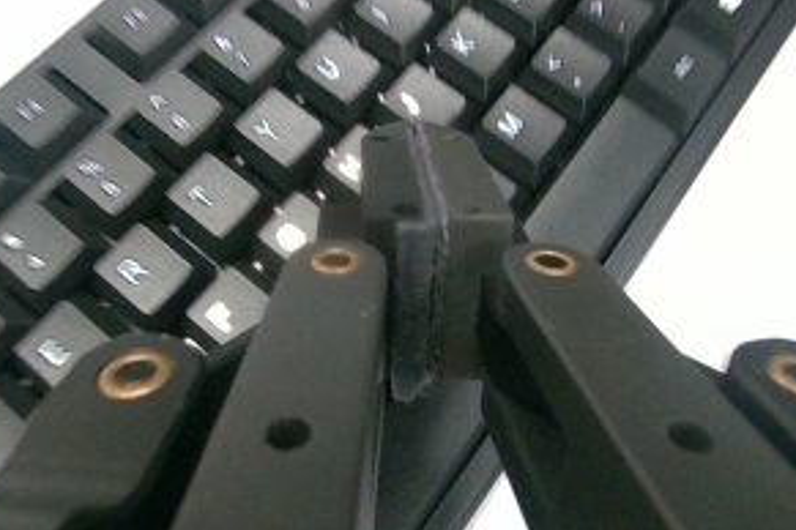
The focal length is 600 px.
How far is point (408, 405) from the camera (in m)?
0.105
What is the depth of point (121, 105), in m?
0.124
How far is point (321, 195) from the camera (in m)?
0.118
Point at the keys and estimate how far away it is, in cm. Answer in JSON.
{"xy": [242, 132], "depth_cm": 11.9}
